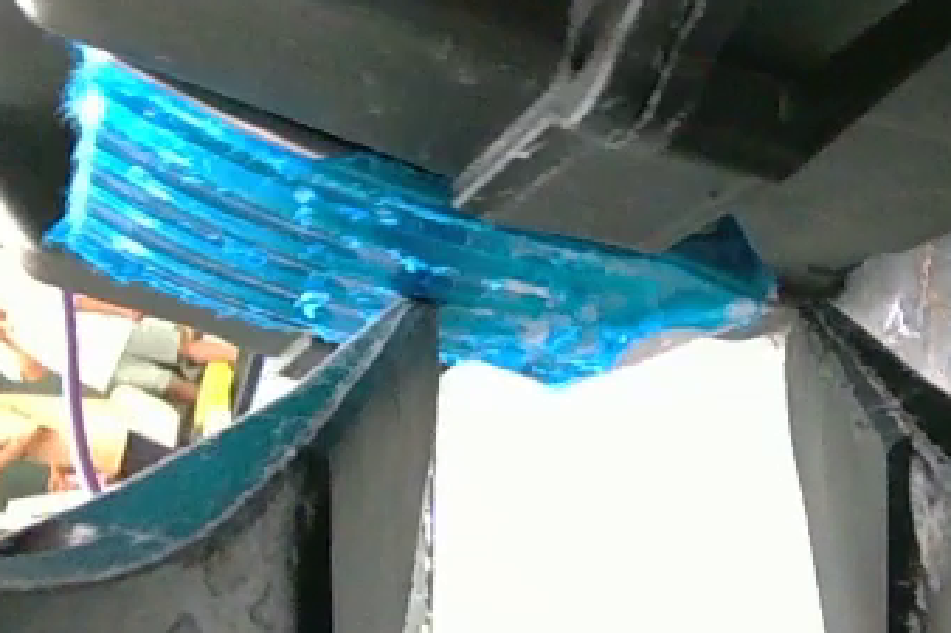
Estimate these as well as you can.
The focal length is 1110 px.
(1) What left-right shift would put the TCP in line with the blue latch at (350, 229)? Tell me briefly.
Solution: From here, 3.0 cm left.
